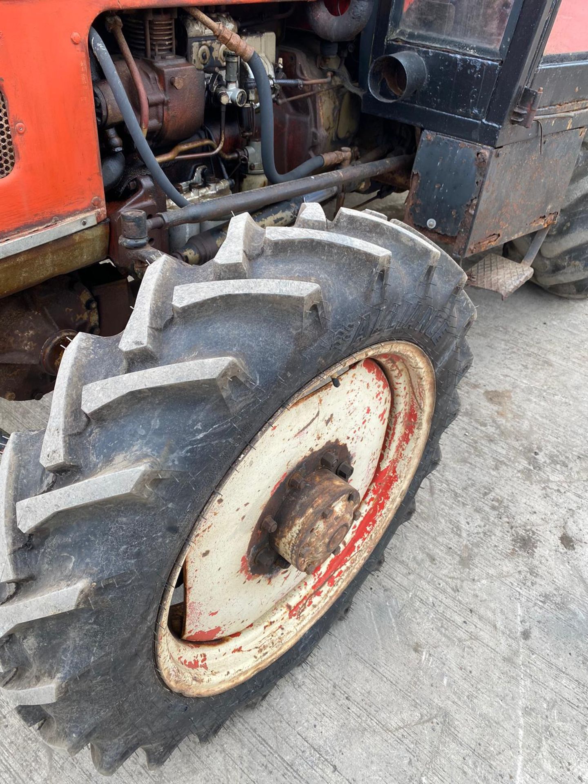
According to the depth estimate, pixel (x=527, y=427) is 2.2 m from the camera.
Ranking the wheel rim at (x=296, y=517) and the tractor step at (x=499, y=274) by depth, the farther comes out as the tractor step.
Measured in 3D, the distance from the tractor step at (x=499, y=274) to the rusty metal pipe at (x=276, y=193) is 0.7 m.
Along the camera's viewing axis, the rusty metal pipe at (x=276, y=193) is 1.7 m out.
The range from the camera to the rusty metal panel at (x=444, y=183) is 1.8 m.
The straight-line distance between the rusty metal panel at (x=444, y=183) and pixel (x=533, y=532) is 0.8 m.
